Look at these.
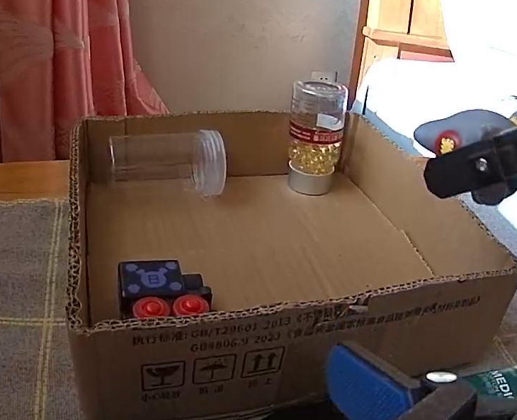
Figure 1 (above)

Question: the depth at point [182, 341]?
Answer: 0.221 m

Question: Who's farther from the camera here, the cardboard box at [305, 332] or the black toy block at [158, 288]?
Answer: the black toy block

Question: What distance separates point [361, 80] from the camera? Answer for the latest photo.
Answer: 1.444 m

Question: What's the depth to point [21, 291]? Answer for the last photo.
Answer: 0.320 m

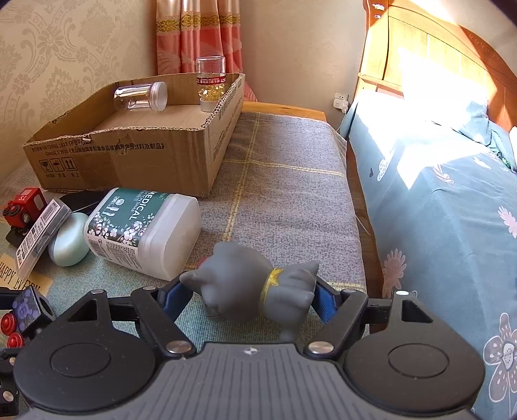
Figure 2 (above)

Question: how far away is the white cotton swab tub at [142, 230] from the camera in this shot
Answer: 0.155 m

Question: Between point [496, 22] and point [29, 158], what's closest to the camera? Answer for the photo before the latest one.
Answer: point [29, 158]

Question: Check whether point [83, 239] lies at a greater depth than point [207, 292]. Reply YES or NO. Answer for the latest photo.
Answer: YES

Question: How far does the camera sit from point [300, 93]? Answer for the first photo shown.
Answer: 0.422 m

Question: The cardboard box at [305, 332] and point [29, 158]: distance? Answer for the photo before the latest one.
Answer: 0.792 m

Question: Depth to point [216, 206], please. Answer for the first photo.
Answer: 0.424 m

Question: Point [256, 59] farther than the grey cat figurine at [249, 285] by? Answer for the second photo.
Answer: 1.029 m

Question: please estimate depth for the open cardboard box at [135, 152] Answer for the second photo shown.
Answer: 0.196 m

